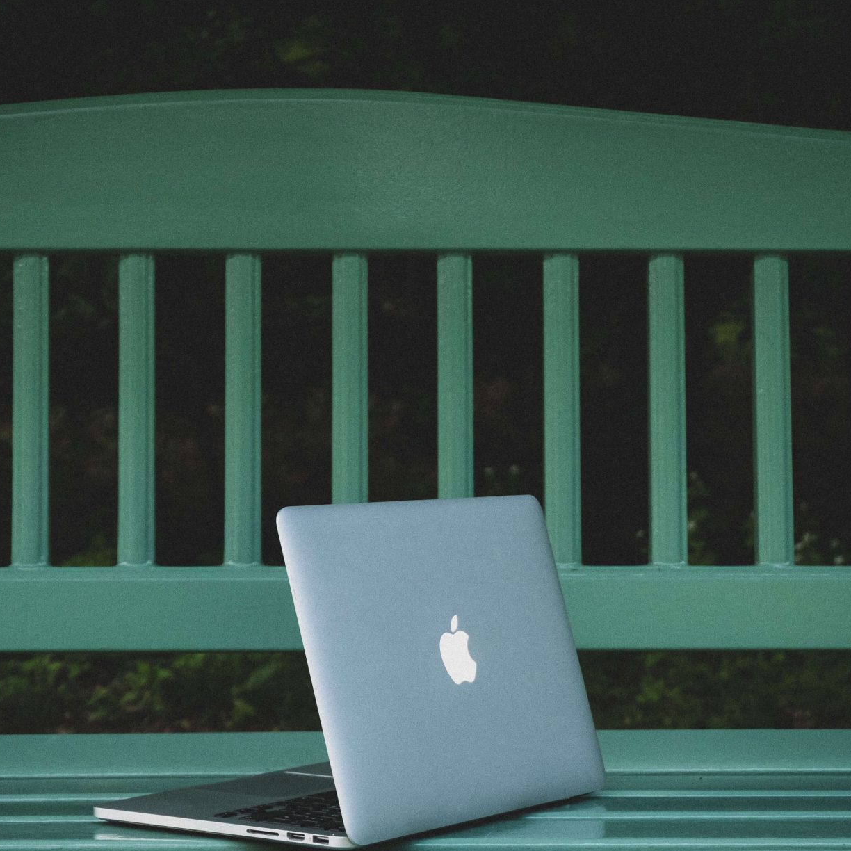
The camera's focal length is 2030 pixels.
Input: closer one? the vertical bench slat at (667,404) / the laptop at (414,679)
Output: The laptop
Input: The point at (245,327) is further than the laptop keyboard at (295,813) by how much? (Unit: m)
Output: Around 0.38m
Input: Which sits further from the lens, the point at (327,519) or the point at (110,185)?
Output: The point at (110,185)
